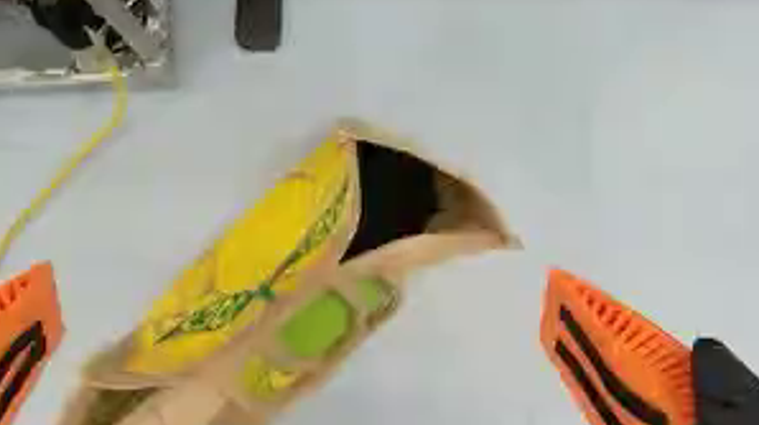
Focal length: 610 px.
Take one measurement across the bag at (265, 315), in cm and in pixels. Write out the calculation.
Real size: about 23.6 cm
Edge pixels: (212, 244), (318, 384)
Size in the image = sqrt((318 - 212)^2 + (384 - 244)^2) = 176 px
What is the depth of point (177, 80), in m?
0.930
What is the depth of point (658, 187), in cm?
86.9
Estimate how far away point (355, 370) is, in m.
0.841
